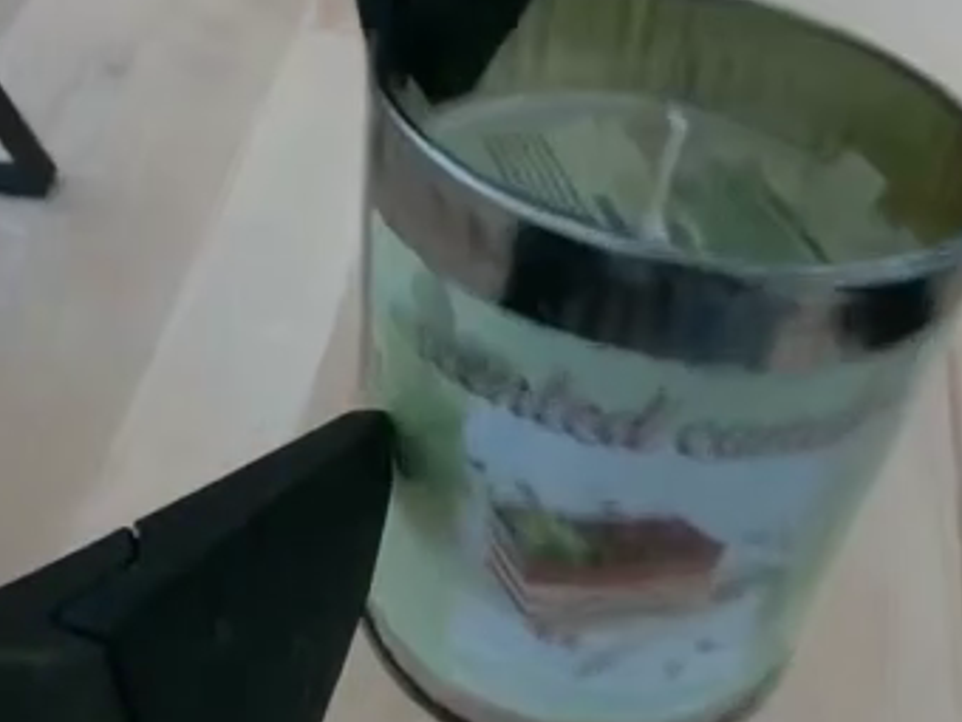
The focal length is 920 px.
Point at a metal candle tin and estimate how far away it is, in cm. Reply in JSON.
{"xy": [643, 389], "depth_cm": 8.8}
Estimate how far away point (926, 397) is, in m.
0.280
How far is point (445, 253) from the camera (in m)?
0.088
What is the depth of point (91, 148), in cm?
29.1
